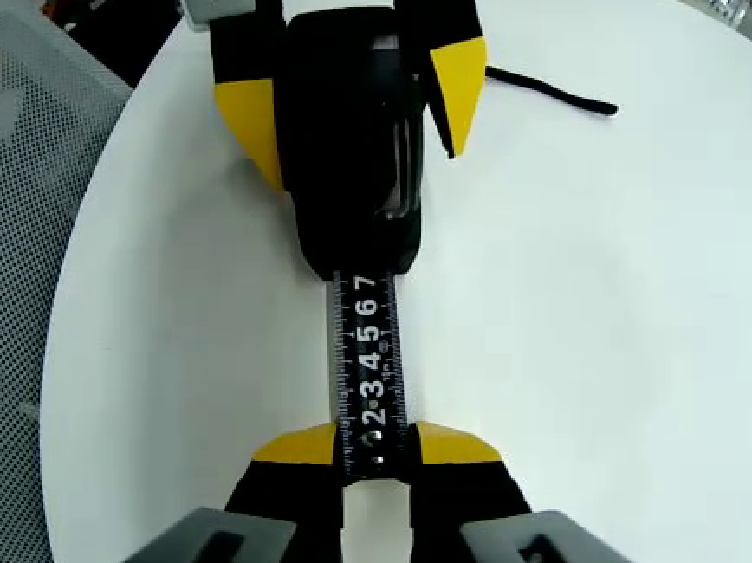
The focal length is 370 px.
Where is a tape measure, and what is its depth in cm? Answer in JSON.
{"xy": [371, 420], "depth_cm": 11.3}
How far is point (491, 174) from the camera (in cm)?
17.3
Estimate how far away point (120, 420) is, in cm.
12.3
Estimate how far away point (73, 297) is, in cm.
15.0
